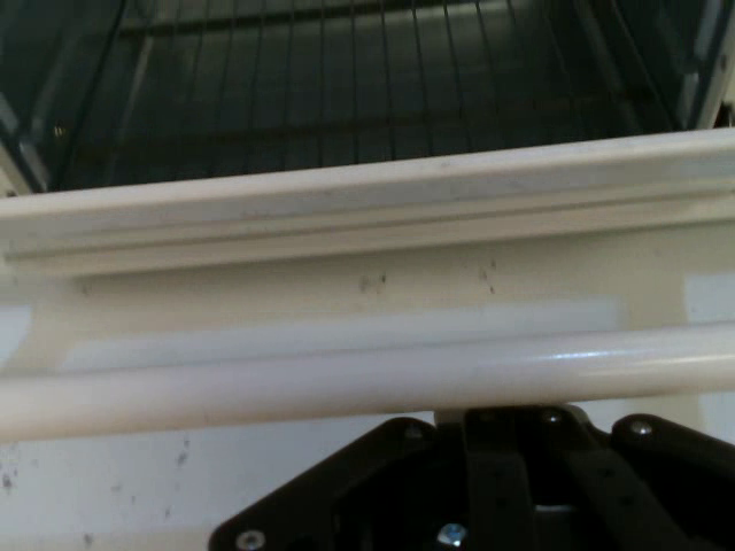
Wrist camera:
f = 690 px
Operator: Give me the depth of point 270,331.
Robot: 41.9 cm
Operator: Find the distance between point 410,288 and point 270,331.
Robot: 8.9 cm
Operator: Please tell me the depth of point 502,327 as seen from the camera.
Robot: 40.1 cm
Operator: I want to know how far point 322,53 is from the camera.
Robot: 58.1 cm
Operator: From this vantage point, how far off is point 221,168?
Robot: 50.7 cm
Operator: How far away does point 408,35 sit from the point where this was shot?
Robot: 58.5 cm
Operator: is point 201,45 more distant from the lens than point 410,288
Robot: yes
